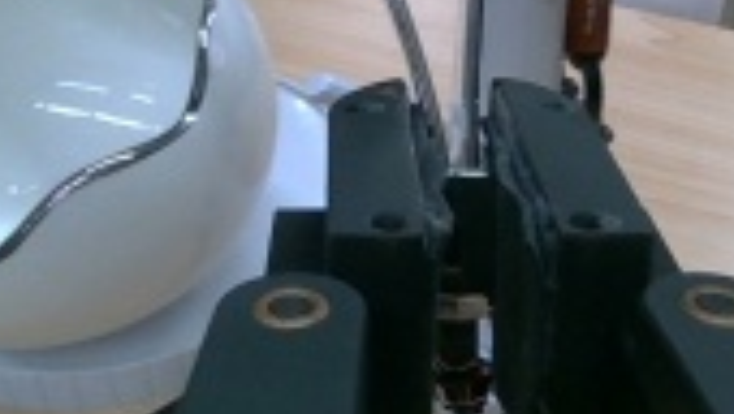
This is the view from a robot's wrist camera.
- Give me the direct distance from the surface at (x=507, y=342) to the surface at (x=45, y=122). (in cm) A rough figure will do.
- Roughly 25 centimetres
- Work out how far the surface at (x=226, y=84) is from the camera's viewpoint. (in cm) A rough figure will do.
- Roughly 24 centimetres
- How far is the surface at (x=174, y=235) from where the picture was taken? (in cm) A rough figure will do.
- Roughly 24 centimetres
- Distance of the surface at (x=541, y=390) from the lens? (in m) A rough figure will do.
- Roughly 0.08 metres
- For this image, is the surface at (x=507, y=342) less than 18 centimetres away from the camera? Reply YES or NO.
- YES
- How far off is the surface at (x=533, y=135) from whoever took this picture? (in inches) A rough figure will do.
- Roughly 4 inches
